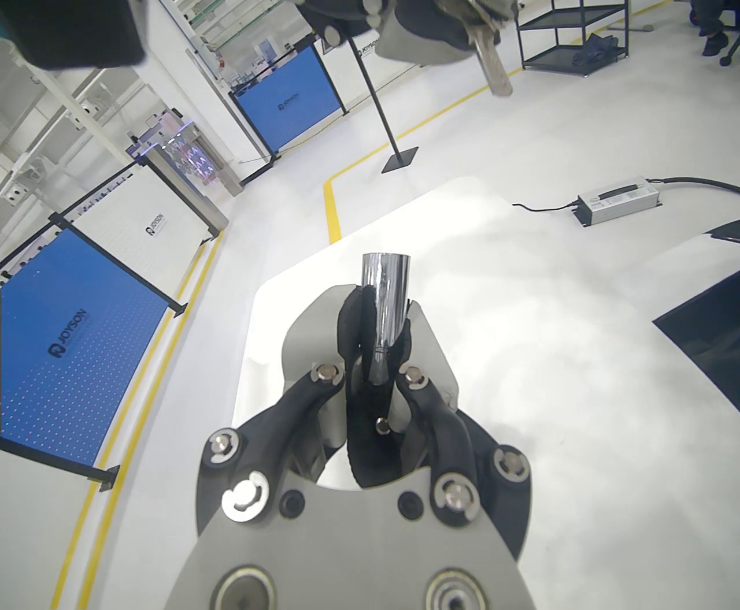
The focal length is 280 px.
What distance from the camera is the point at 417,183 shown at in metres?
1.988

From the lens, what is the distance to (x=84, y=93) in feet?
12.611

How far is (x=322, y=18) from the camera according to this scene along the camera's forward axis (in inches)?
4.47

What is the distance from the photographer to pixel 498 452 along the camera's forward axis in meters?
0.071

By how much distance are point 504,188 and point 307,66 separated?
13.581 feet

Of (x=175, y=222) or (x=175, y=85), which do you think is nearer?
(x=175, y=222)

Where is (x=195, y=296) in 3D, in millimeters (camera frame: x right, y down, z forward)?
(-1584, -135, 2717)

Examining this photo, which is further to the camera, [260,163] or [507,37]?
[260,163]

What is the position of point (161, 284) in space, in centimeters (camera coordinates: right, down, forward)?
(-188.5, -25.1, 263.8)

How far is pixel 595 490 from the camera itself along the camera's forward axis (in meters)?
0.222

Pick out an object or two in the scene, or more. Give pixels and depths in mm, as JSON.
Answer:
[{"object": "lock", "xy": [387, 301], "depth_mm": 106}, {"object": "grey power box", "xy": [618, 199], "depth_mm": 1019}]

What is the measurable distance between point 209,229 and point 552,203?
12.499ft

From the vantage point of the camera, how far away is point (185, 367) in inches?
77.12

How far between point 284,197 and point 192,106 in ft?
7.801

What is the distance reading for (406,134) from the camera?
268.1 cm

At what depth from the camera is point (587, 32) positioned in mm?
2031

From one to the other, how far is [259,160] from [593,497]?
549.1 centimetres

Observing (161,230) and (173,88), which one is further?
(173,88)
